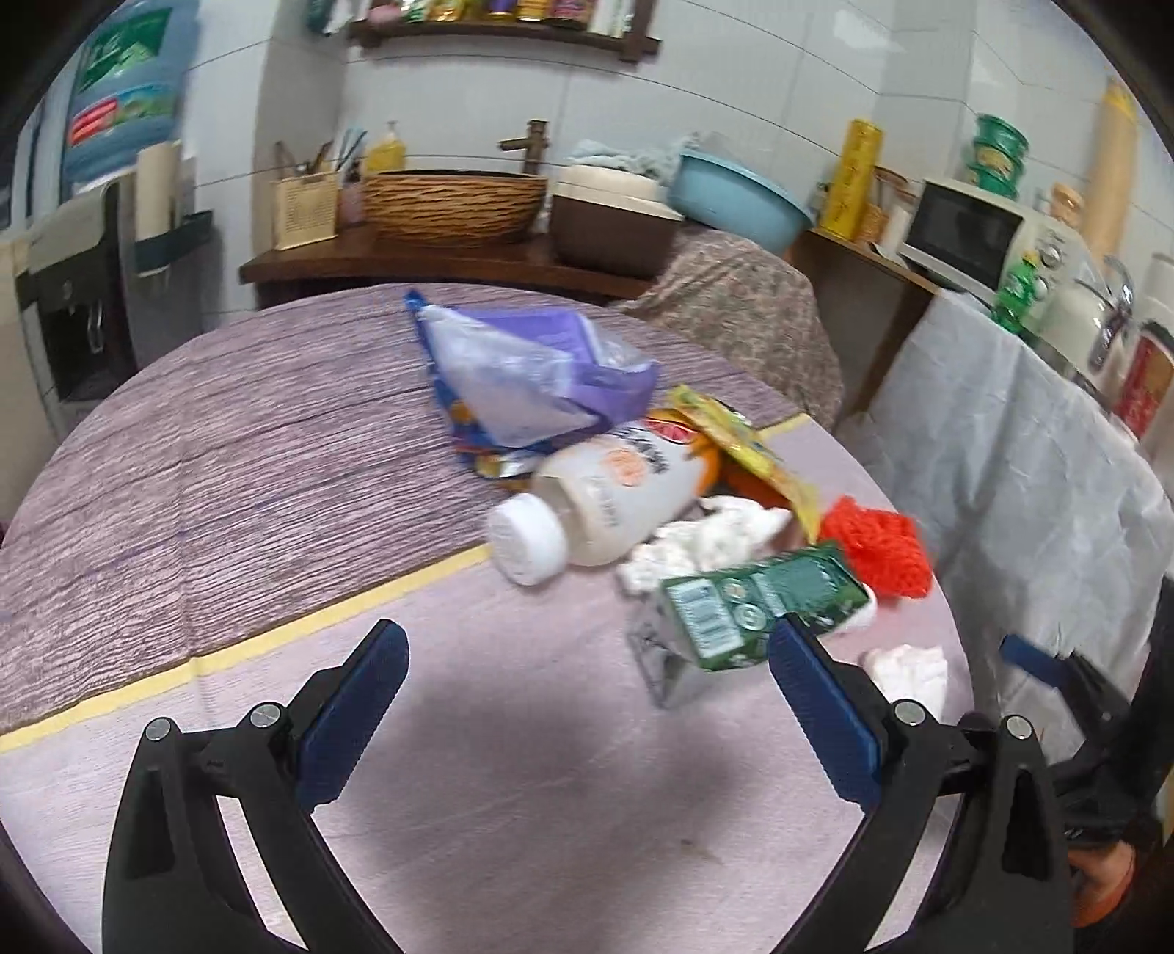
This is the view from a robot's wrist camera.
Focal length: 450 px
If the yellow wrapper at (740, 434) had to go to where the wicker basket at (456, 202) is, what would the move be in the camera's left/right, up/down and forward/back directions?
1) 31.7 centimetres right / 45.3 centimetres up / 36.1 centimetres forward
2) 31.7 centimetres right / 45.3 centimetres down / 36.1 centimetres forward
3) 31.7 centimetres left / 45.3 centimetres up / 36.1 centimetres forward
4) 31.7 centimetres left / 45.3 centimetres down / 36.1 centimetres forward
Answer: 3)
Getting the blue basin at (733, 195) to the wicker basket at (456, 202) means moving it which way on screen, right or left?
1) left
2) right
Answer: 1)
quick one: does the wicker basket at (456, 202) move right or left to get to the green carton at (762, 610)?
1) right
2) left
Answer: 1)
